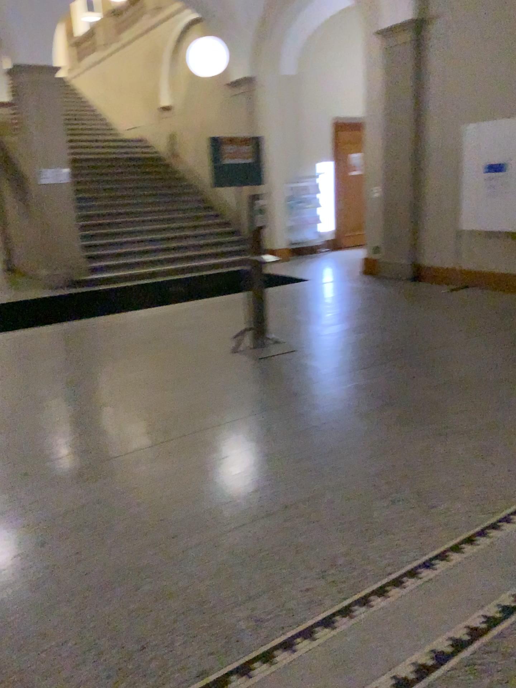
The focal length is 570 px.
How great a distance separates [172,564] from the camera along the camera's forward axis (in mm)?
2219

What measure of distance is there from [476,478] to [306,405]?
4.16 feet

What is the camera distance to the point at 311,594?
79.0 inches

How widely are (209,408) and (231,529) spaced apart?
4.68 ft

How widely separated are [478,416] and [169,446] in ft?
6.05

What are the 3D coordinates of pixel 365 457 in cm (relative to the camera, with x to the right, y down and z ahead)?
(57, 63, 301)

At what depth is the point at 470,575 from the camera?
2.01 meters

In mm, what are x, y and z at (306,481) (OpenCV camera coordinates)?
(243, 708, 2797)

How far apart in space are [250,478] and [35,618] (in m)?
1.17

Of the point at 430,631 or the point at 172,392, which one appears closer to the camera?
the point at 430,631

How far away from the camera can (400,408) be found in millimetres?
3613

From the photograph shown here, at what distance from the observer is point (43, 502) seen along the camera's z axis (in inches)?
108

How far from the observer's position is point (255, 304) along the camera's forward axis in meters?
4.99

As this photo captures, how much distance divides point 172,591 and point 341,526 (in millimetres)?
750

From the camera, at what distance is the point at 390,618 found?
1.87 meters

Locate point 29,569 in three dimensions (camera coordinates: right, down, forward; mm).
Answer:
(-895, 919, 2250)

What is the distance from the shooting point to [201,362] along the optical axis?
478 cm

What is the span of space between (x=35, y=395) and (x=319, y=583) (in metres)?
2.90

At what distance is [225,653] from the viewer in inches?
69.7
